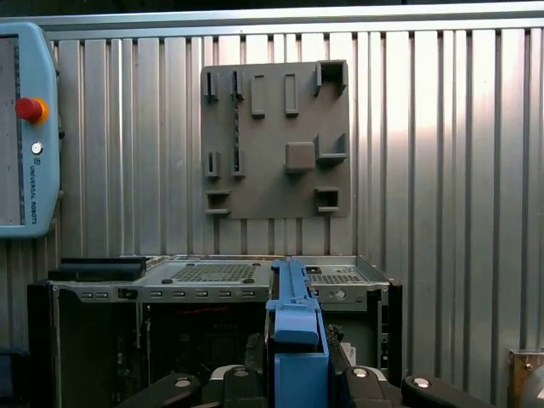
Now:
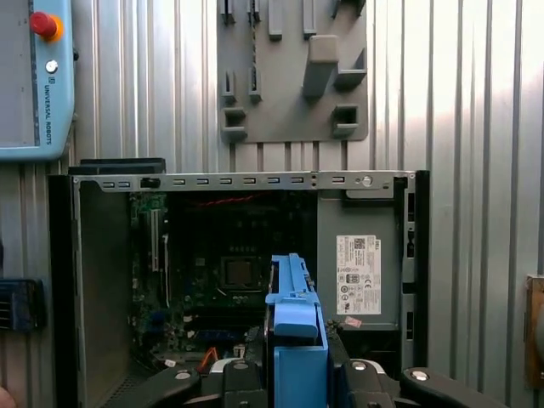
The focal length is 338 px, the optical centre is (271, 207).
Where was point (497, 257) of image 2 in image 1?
[479, 332]
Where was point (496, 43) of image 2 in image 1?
[477, 122]
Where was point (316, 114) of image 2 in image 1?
[299, 191]
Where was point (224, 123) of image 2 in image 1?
[207, 205]
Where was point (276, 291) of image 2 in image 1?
on the gripper
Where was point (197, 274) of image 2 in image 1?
[181, 351]
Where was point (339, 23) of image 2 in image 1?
[321, 101]
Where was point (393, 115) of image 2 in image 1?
[375, 191]
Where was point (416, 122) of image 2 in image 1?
[399, 198]
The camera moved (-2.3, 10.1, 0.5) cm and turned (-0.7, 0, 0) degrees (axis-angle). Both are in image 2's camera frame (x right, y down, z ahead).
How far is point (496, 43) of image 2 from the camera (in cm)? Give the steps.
In image 1: (477, 122)
Lens distortion: small
Without the rotation = (477, 122) rotated by (0.7, 0, 0) degrees = (478, 118)
Parallax in y = 118 − 43 = 75 px
Pixels from centre = 118 − 207 = -89 px
Depth = (focal length × move down − pixels from centre × move ahead) ÷ parallax = (338 × 10.1 − (-89) × 0.5) ÷ 75 = (3413.8 − (-44.5)) ÷ 75 = 3458.3 ÷ 75 = 46.1 cm
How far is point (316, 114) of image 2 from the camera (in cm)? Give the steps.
In image 1: (299, 191)
Lens distortion: small
Without the rotation = (299, 191) rotated by (0.7, 0, 0) degrees = (299, 187)
Parallax in y = 187 − 114 = 73 px
Pixels from centre = 187 − 207 = -20 px
Depth = (focal length × move down − pixels from centre × move ahead) ÷ parallax = (338 × 10.1 − (-20) × 0.5) ÷ 73 = (3413.8 − (-10)) ÷ 73 = 3423.8 ÷ 73 = 46.9 cm
